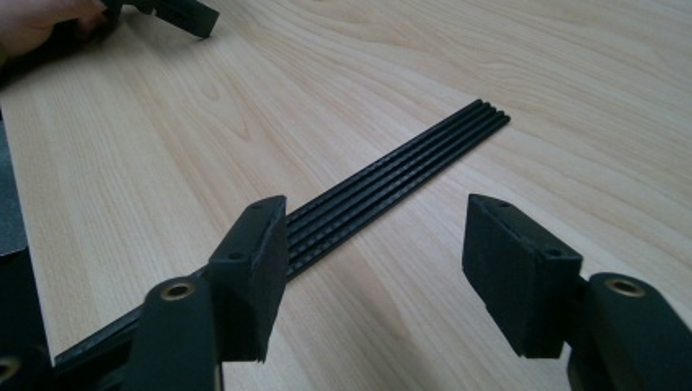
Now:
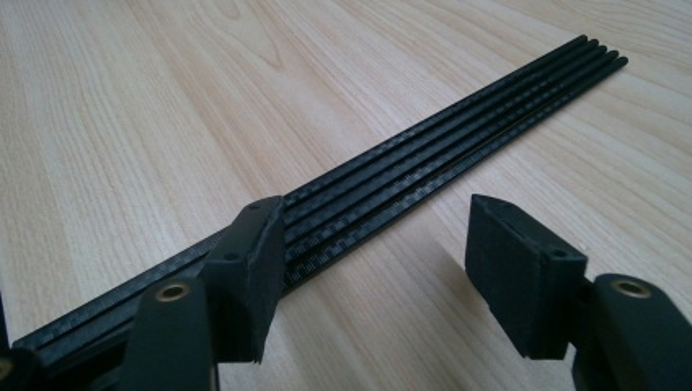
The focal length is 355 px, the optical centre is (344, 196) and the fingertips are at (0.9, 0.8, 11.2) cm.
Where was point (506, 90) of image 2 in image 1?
[419, 146]
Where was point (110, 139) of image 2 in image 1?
[120, 203]
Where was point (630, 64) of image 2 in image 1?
[514, 120]
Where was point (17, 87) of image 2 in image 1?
[51, 166]
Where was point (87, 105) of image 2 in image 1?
[103, 177]
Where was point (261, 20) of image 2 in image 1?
[235, 99]
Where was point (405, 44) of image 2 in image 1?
[344, 113]
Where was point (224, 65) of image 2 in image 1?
[205, 139]
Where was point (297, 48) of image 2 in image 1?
[262, 121]
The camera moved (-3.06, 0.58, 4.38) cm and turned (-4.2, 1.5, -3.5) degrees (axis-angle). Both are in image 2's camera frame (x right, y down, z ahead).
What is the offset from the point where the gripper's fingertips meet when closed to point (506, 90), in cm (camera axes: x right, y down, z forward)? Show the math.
Match in image 1: (419, 146)
Lens distortion: small
Without the rotation = (419, 146) rotated by (4.2, -1.5, 3.5) degrees = (414, 124)
Parallax in x = 414 − 506 = -92 px
Pixels from centre = 414 − 344 = 70 px
Depth = (focal length × move right − pixels from centre × move ahead) / parallax = (355 × (-3.06) − 70 × 4.38) / (-92) = (-1086.3 − 306.6) / (-92) = -1392.9 / (-92) = 15.1 cm
Right of the camera = (x − centre x) × depth / focal length = (506 − 344) × 15.1 / 355 = 6.9 cm
Down from the camera = (y − centre y) × depth / focal length = (90 − 196) × 15.1 / 355 = -4.5 cm
From the fingertips = (right, down, depth) − fingertips = (6.9, -4.5, 15.1) − (0.9, 0.8, 11.2) = (6.0, -5.3, 3.9) cm
Between the fingers? no
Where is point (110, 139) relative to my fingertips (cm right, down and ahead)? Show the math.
Match in image 1: (120, 203)
Lens distortion: small
Without the rotation = (120, 203) rotated by (4.2, -1.5, 3.5) degrees = (107, 163)
Parallax in y = 163 − 139 = 24 px
Pixels from centre = 163 − 196 = -33 px
Depth = (focal length × move down − pixels from centre × move ahead) / parallax = (355 × 0.58 − (-33) × 4.38) / 24 = (205.9 − (-144.54)) / 24 = 350.44 / 24 = 14.6 cm
Right of the camera = (x − centre x) × depth / focal length = (110 − 344) × 14.6 / 355 = -9.6 cm
Down from the camera = (y − centre y) × depth / focal length = (139 − 196) × 14.6 / 355 = -2.3 cm
From the fingertips = (right, down, depth) − fingertips = (-9.6, -2.3, 14.6) − (0.9, 0.8, 11.2) = (-10.5, -3.1, 3.4) cm
Between the fingers? no
